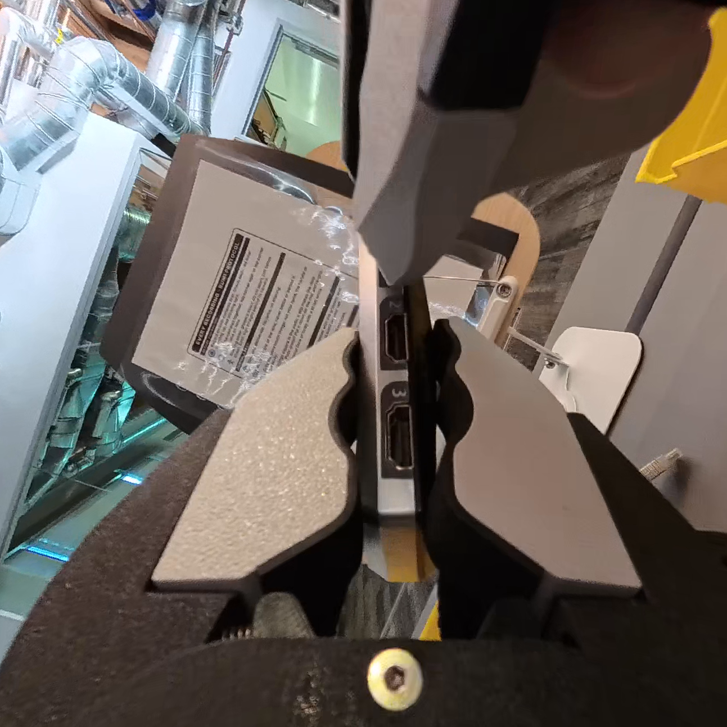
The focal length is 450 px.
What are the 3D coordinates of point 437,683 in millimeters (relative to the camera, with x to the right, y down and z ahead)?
(8, 35, 49)

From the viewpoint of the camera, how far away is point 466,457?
82mm

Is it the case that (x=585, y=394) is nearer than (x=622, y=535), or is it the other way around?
(x=622, y=535)

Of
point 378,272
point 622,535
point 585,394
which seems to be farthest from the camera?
point 585,394

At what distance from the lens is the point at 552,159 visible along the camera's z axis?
7.8cm

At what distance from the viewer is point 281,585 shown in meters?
0.067

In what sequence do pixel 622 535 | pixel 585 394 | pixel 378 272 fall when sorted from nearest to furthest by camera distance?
pixel 622 535 < pixel 378 272 < pixel 585 394

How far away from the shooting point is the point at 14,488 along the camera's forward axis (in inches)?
112.14

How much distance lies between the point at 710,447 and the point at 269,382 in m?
0.299

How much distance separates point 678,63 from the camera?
6.8cm

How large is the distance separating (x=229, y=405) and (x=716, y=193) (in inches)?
16.22

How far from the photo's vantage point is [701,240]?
1.145 ft

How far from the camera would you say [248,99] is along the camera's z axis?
148.43 inches

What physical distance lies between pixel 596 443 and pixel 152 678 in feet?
0.252

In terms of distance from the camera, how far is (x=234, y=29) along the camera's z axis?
3.619 m

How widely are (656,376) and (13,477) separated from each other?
3430 mm

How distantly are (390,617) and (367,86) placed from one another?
3475mm

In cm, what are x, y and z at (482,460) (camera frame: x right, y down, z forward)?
(2.2, 1.8, 8.1)

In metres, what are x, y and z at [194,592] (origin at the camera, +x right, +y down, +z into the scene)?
(-0.022, 0.031, 0.064)

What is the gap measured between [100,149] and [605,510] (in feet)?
10.343

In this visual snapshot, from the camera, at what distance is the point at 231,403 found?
438 millimetres
